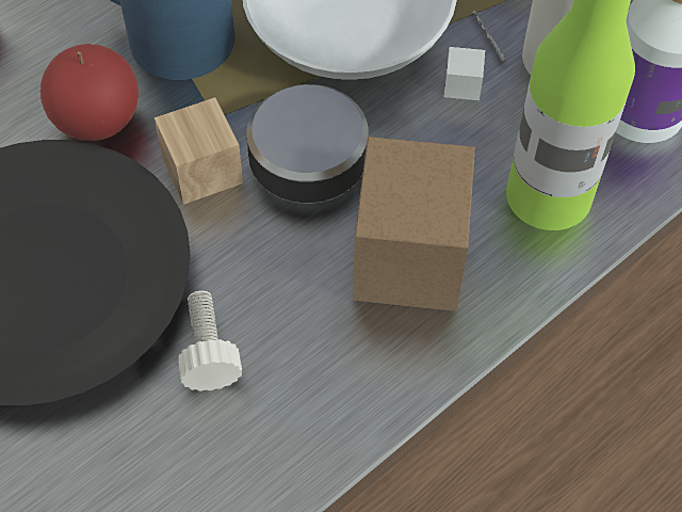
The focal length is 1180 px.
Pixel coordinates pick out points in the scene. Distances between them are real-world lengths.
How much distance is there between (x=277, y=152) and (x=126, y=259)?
0.415 feet

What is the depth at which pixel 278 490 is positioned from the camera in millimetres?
718

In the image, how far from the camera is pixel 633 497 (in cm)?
171.0

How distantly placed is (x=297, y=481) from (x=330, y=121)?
0.833 feet

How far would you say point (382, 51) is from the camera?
2.943ft

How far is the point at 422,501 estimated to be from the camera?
170.3 centimetres

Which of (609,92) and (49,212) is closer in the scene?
(609,92)

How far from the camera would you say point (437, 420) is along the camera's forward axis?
0.755 meters

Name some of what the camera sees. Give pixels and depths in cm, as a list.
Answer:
- box [412, 223]: 72.6 cm
- cube [199, 150]: 79.7 cm
- block [465, 74]: 85.9 cm
- bolt [207, 352]: 72.5 cm

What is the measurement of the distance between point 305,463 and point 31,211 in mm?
267

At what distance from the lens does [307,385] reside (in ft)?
2.478

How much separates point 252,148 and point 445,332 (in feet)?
0.602

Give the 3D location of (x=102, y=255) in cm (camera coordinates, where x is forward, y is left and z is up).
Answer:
(80.1, 16.2, 0.0)

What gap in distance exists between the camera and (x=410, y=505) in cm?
170.1

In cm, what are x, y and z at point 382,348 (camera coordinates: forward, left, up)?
(77.0, -2.7, -6.0)

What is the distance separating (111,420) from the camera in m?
0.741
